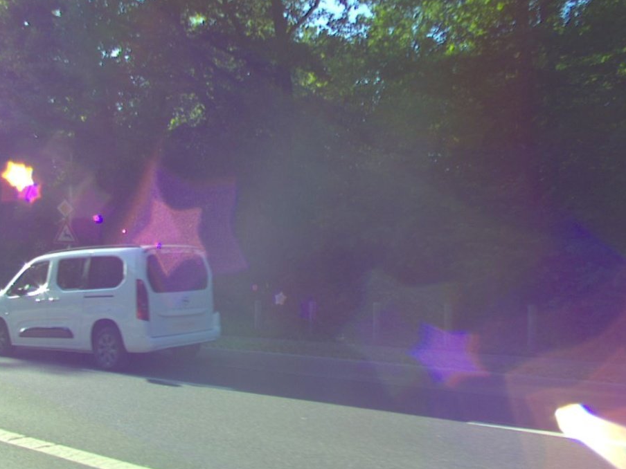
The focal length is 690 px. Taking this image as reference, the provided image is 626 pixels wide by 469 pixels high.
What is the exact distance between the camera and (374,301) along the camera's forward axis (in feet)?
56.7

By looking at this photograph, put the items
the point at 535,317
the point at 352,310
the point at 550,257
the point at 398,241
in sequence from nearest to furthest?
the point at 535,317 → the point at 550,257 → the point at 398,241 → the point at 352,310

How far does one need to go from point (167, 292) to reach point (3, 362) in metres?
3.75

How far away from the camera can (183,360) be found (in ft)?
29.2

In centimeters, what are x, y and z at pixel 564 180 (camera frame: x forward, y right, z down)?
(2191, 738, -154)

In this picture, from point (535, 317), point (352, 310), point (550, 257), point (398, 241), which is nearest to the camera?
point (535, 317)

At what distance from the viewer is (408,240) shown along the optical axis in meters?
17.8

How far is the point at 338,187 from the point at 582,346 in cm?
1394

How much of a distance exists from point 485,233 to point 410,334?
2773 mm

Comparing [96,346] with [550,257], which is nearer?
[96,346]

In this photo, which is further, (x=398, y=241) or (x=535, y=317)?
(x=398, y=241)

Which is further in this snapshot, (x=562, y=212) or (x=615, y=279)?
(x=562, y=212)

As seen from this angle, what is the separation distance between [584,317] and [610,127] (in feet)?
16.3

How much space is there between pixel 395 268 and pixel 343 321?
6.66ft

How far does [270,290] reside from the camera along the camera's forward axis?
9842mm

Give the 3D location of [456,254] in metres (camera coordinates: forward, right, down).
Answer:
(17.05, 3.35, 0.49)

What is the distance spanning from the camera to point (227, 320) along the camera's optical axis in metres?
9.00

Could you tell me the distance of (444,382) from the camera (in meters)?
8.80

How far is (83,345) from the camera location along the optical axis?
393 inches

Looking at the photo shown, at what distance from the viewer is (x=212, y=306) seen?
884 centimetres

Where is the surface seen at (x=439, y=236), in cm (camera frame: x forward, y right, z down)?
(1658, 287, 7)

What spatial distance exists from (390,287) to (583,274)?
4158 millimetres

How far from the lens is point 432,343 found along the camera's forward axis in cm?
1540
